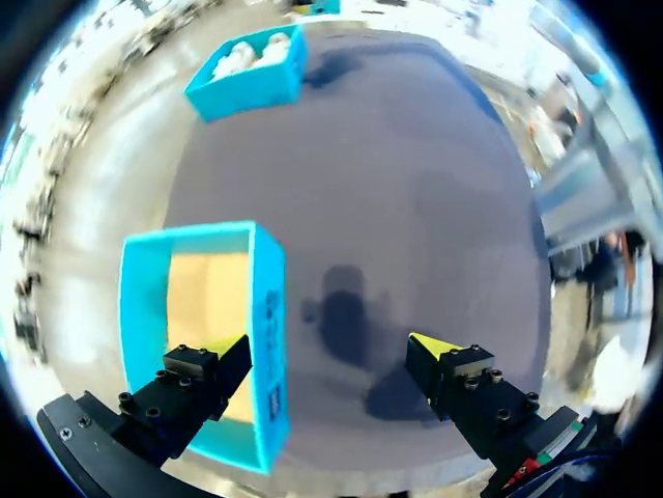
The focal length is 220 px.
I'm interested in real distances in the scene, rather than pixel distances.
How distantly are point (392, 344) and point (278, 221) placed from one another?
30.9 cm

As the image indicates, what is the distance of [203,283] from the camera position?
1.279 feet

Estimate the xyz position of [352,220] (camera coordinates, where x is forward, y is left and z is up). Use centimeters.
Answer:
(40.0, -4.3, 6.2)

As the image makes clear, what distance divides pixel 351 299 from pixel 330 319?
0.05 meters

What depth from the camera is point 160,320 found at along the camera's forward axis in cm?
35.6

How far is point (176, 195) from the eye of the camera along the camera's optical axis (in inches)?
17.70

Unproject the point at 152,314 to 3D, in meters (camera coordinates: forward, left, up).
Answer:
(0.336, 0.371, -0.127)

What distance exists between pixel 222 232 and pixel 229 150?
1.014ft

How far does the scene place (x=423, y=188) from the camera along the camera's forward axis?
0.40 metres

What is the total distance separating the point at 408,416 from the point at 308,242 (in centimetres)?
39.3

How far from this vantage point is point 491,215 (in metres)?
0.38

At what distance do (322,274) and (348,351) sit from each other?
0.14 m

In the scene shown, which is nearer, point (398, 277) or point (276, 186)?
point (398, 277)

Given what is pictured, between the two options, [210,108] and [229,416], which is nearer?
[229,416]

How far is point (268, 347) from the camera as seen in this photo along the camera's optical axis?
0.28m

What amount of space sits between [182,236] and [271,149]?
286mm

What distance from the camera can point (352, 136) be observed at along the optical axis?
44.2 centimetres

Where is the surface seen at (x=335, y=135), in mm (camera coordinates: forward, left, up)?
(445, -13, 268)

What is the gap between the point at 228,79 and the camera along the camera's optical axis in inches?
14.39

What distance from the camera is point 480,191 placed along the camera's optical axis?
39.5 centimetres
